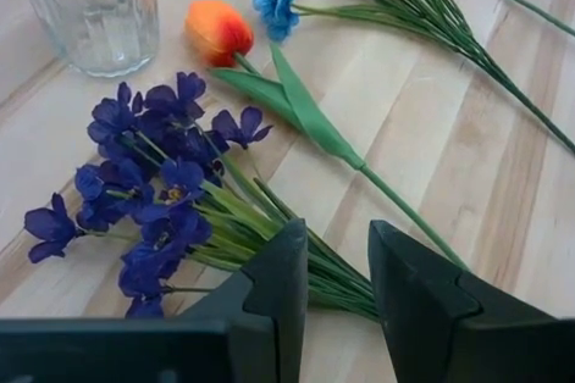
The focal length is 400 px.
Q: Relative to the orange bud, is the gripper on the left side?
A: No.
Q: In the image, which vertical direction moves the gripper toward the orange bud?
A: Up.
Q: Determine whether a 7 cm forward translation of the gripper moves the fingertips beyond the point level with the orange bud.
A: No.
